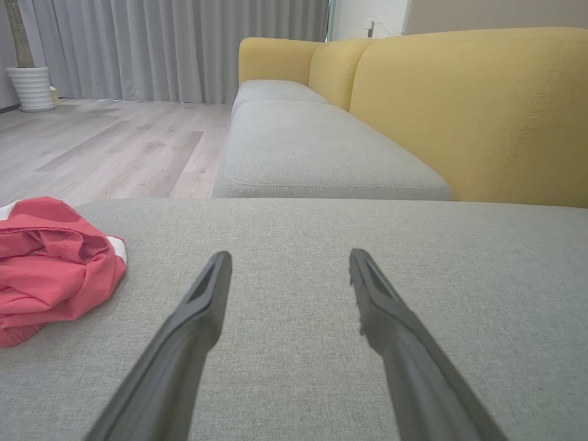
(1) please estimate depth for the crumpled garment at x=31, y=269
Answer in inches. Tell me briefly.
Solution: Looks like 8.8 inches.
(2) Depth estimate for pixel x=510, y=295, please. Answer in inches. Tell me briefly.
Solution: Its depth is about 11.6 inches.
(3) Measure the straight-line distance from pixel x=139, y=204 to the crumpled garment at x=31, y=269. Answer in inches. Tell me briefly.
Solution: About 9.5 inches apart.
(4) How far is pixel x=512, y=49 from me, looking through this camera, in inches? Tell me briefly.
Solution: It's roughly 25.4 inches from the lens.
(5) I need the actual distance from pixel x=512, y=49 to pixel x=50, y=113, not the on-screen one. Answer in inches. Tell me briefly.
Solution: roughly 133.5 inches
(6) Please give distance of pixel x=450, y=176 from pixel x=510, y=295. Answer in inches. Tell me briefly.
Solution: Estimated: 22.3 inches.
(7) How far back from the lens is pixel x=307, y=139, in inches? Tell me briefly.
Solution: Its depth is about 32.6 inches.
